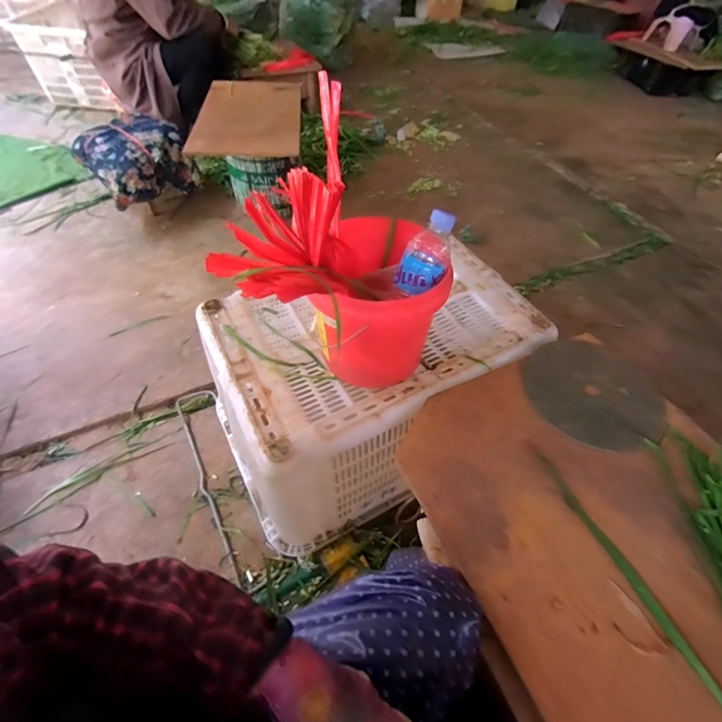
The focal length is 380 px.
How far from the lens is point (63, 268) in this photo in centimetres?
134.6

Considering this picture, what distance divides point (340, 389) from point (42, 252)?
1425mm

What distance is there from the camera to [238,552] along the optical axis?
0.788 m

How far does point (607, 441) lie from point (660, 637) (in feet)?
0.768

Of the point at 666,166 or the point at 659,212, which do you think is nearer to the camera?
the point at 659,212

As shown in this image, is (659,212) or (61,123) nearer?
(659,212)

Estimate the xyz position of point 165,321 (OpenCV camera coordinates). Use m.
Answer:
(-0.600, -0.120, 1.182)

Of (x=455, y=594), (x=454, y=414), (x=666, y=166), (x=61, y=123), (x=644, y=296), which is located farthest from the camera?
(x=61, y=123)

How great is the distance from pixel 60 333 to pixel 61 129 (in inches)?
67.56

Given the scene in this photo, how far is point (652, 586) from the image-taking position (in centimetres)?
45.6

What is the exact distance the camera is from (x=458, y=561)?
0.455 meters

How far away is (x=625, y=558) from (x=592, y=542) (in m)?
0.041

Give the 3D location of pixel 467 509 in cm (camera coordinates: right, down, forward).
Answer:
(13.4, 18.6, 48.4)

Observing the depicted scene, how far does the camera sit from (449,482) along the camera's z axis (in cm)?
50.8

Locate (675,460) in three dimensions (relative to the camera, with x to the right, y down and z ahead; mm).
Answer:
(443, 140, 542)

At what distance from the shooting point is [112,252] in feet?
4.592

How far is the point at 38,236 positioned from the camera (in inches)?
57.11

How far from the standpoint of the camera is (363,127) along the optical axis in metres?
2.077

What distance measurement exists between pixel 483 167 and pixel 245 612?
80.13 inches

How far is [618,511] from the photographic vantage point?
19.76 inches

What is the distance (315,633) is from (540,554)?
0.274m

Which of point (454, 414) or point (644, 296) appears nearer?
point (454, 414)

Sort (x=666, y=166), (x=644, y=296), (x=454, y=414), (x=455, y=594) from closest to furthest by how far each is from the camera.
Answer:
(x=455, y=594) → (x=454, y=414) → (x=644, y=296) → (x=666, y=166)
